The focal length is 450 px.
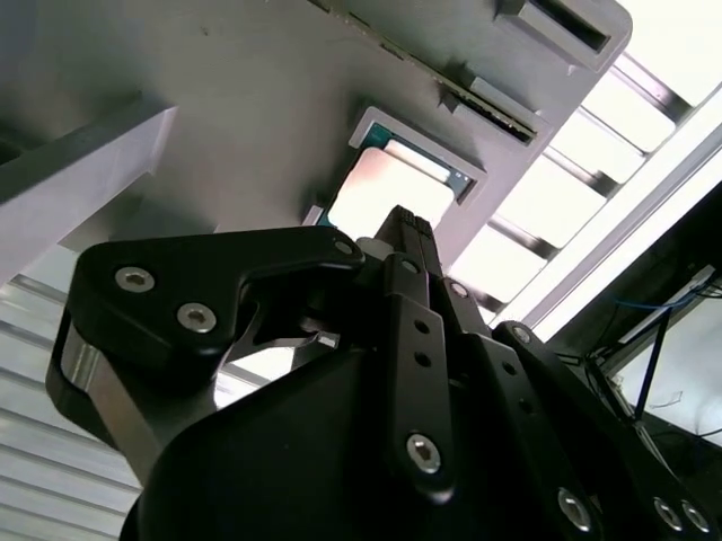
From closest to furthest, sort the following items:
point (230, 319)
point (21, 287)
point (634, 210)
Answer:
point (230, 319)
point (634, 210)
point (21, 287)

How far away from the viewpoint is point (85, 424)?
0.09 metres

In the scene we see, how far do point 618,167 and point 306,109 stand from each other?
14.1 centimetres

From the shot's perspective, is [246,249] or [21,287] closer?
[246,249]

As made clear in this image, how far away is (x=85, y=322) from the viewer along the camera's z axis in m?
0.07

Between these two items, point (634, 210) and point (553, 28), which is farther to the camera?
point (634, 210)

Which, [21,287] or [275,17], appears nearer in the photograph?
[275,17]

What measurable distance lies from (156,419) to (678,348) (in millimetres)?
1411

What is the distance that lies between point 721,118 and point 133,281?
231 mm

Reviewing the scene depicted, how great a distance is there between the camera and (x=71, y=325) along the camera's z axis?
77mm

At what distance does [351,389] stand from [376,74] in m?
0.13

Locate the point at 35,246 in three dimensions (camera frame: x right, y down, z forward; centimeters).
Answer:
(-9.0, -0.6, 12.3)

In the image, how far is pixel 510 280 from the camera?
0.23 metres

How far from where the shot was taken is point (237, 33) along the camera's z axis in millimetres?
166

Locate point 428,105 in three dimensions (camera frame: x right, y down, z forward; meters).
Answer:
(0.027, -0.065, 0.179)

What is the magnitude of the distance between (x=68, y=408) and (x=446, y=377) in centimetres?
7.3

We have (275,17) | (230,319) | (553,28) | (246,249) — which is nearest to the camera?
(230,319)

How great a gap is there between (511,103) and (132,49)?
144mm

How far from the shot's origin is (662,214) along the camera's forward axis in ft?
0.69

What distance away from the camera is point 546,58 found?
16.8cm

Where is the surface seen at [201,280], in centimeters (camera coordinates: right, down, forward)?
(-3.0, 0.2, 8.5)

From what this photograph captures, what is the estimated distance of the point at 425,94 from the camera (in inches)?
6.95

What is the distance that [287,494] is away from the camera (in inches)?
2.30
